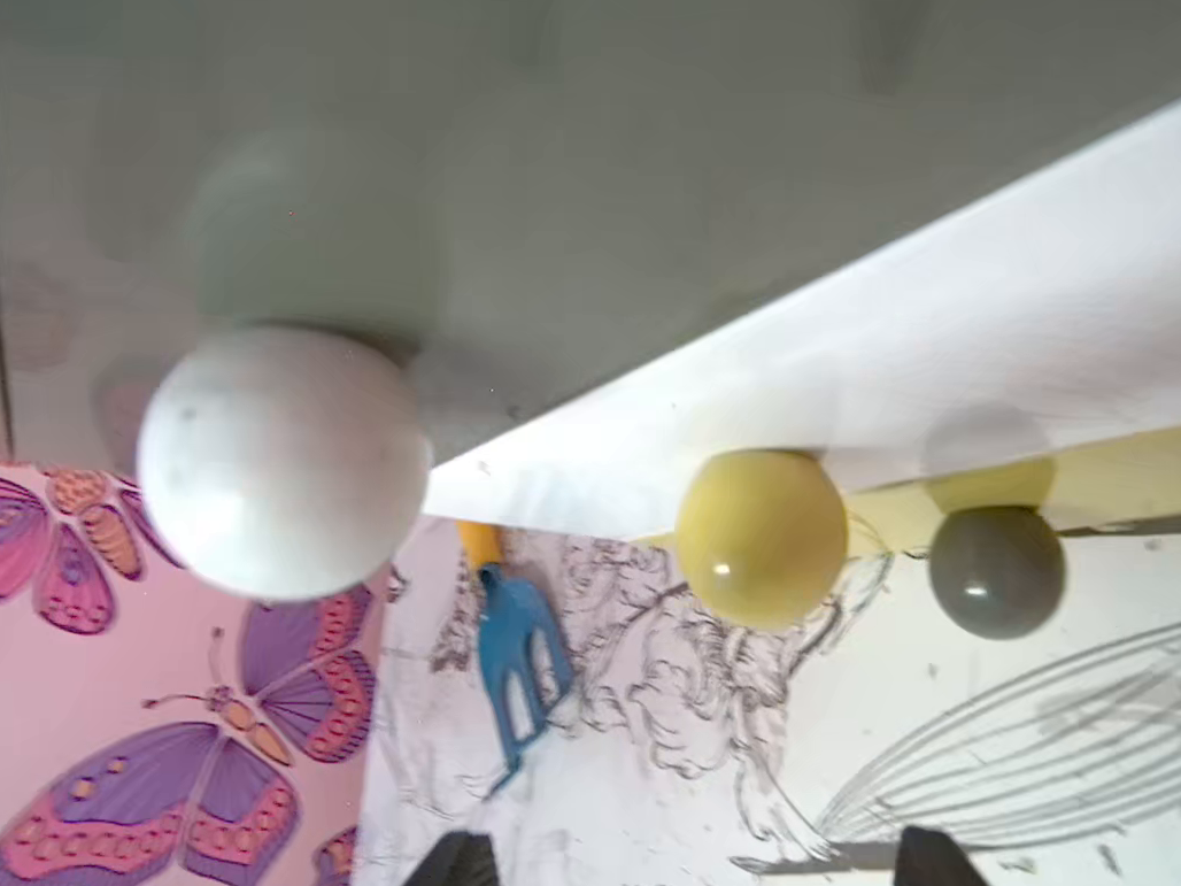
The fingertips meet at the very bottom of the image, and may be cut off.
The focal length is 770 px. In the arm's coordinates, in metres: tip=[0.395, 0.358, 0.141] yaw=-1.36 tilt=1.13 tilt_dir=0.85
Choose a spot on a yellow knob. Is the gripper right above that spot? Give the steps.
Yellow knob: pixel (761, 534)
Where the gripper would land: (1157, 824)
Gap right in the image ≈ -0.001 m
Gap up in the image ≈ 0.043 m
Image right, in the arm's axes = (cos(yaw), sin(yaw)) = (cos(-1.36), sin(-1.36)) = (0.209, -0.978)
Image up, in the arm's axes = (-sin(yaw), cos(yaw)) = (0.978, 0.209)
Move = gap right * image right + gap up * image up = -0.001 * (0.209, -0.978) + 0.043 * (0.978, 0.209) = (0.042, 0.010) m
Target = tip + move = (0.395, 0.358) + (0.042, 0.010) = (0.437, 0.368) m
Distance to move = sqrt(0.042^2 + 0.010^2) = 0.043 m
Lined up (within 0.02 m)? 0.043 >= 0.02, so no
